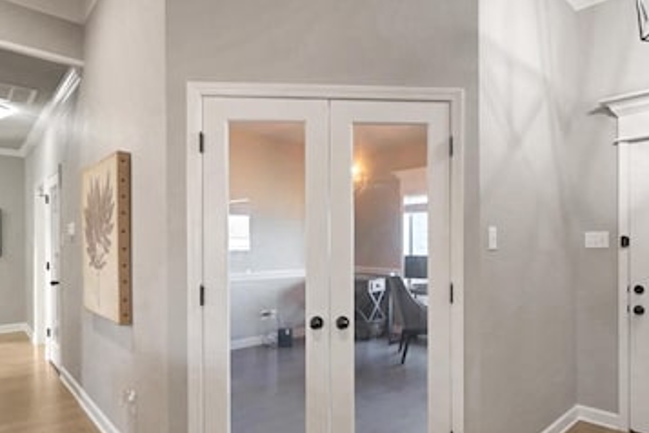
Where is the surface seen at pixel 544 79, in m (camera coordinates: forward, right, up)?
(2.67, 1.42, 0.88)

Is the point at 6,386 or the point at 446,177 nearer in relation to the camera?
the point at 446,177

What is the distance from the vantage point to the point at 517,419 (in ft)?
7.44

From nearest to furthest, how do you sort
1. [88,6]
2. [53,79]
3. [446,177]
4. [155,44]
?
[446,177] → [155,44] → [88,6] → [53,79]

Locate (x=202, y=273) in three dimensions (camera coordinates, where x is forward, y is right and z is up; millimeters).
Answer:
(2294, -548, -290)

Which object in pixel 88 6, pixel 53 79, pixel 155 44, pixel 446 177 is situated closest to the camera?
pixel 446 177

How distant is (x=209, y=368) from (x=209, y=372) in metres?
0.02

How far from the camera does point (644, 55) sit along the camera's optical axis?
2636 millimetres

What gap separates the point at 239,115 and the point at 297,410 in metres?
1.47

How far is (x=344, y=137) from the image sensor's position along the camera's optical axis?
2248 millimetres

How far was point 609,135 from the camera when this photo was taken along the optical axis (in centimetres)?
277

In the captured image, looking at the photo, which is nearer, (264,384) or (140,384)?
(264,384)

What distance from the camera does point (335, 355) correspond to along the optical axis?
86.1 inches

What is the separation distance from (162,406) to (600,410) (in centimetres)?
278

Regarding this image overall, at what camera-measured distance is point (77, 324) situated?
14.1 feet

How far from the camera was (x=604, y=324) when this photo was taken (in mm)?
2717

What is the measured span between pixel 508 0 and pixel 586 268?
183 centimetres

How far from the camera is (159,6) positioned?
254 cm

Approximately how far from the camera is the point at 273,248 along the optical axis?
7.51ft

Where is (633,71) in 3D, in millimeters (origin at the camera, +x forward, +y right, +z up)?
(2688, 2083, 982)

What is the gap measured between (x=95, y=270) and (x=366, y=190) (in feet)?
6.94

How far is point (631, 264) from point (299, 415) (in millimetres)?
2329
